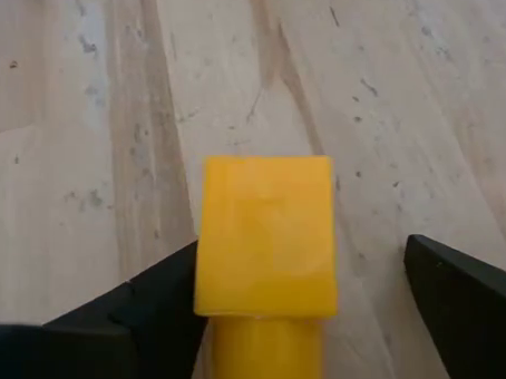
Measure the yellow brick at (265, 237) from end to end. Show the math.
Physical size ≈ 3.5 cm
Edge pixels: (265, 157), (265, 316)
Apparent size = 316 − 157 = 159 px
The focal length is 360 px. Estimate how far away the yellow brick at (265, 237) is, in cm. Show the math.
Distance = focal length × physical size / apparent size = 360 × 3.5 / 159 = 7.9 cm
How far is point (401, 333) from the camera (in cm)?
10.6
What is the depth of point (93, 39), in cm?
14.1
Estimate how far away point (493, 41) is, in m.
0.143
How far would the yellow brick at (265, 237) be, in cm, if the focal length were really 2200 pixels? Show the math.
Distance = focal length × physical size / apparent size = 2200 × 3.5 / 159 = 48.4 cm
